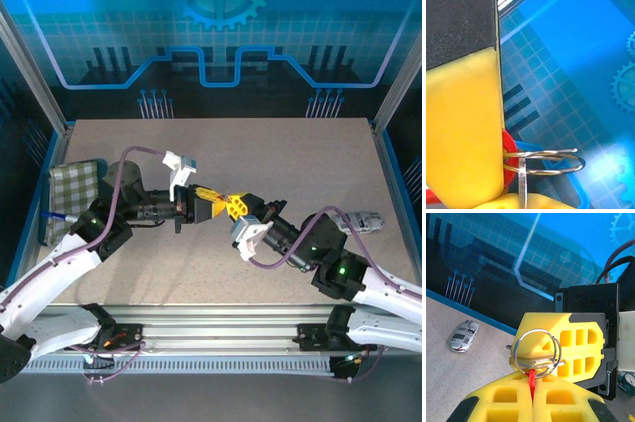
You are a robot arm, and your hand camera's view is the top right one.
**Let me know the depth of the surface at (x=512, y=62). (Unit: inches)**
33.3 in

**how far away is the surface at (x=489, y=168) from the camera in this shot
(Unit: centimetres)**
8.2 cm

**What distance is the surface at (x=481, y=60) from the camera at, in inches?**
3.0 in

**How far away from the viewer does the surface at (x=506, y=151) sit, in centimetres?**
9.3 cm

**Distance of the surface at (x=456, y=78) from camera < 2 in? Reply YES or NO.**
NO

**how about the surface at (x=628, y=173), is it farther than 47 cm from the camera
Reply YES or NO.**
YES

